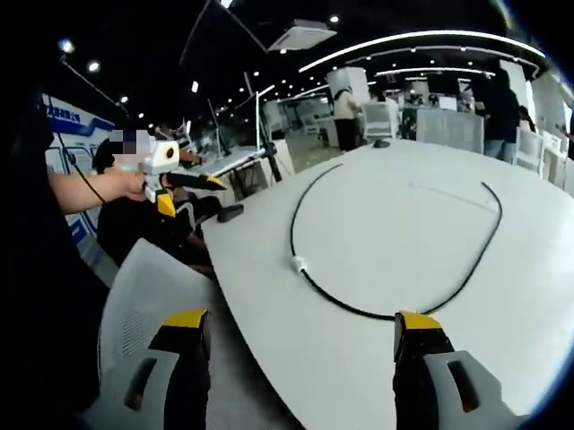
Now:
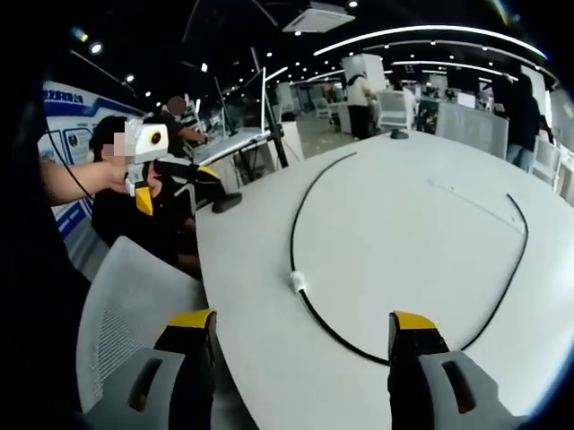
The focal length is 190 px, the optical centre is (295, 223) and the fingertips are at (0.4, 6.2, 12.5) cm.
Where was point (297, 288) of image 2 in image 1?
[298, 268]
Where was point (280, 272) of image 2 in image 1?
[283, 261]
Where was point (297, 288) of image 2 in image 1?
[298, 268]
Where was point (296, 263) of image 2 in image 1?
[296, 252]
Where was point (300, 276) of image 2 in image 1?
[300, 259]
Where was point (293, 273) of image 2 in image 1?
[294, 258]
